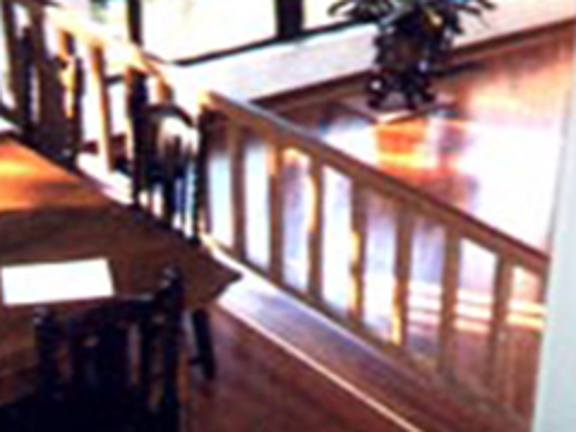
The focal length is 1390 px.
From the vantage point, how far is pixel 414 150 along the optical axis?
688cm

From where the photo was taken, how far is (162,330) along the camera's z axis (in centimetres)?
353

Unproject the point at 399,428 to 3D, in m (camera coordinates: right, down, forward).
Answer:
(0.35, 0.66, 4.31)

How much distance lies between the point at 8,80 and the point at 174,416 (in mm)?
3048

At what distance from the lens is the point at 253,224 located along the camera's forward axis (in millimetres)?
6033

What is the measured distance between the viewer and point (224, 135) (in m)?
7.08

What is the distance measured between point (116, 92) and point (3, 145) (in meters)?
2.13

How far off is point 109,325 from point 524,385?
183cm

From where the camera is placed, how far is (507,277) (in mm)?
3955

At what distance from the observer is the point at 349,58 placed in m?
7.66

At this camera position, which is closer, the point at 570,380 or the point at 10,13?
the point at 570,380

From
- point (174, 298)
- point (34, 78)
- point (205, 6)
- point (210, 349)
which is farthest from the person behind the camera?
point (205, 6)

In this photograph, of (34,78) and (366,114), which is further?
(366,114)

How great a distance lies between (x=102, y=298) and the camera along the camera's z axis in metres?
3.75

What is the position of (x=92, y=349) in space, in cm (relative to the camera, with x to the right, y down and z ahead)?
(-51, 35, 369)

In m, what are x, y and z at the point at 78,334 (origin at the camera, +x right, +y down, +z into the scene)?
(-0.49, 0.28, 3.26)

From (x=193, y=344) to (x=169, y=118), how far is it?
2.60 feet

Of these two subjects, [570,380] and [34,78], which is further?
[34,78]

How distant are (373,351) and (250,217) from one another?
4.94 feet

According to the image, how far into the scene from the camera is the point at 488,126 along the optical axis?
719cm

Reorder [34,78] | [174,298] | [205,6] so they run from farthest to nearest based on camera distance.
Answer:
1. [205,6]
2. [34,78]
3. [174,298]

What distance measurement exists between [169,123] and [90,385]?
3.28 feet

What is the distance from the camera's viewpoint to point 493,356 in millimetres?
4124
